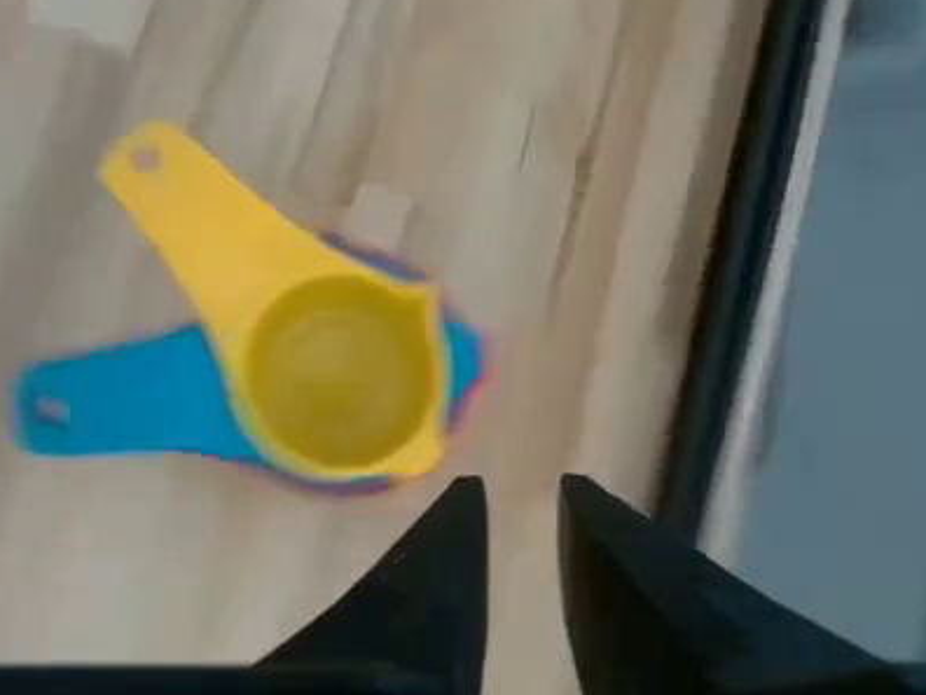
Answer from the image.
Input: Measure the sideways offset of the light blue handle at (101, 401) from the jaws.
Output: With respect to the gripper tips, the lateral displacement of the light blue handle at (101, 401) is 11.6 centimetres left.
Input: How far forward must the end effector still travel before its fingertips come level with the light blue handle at (101, 401)?
Output: The along-axis distance from the fingertips to the light blue handle at (101, 401) works out to 11.3 centimetres.
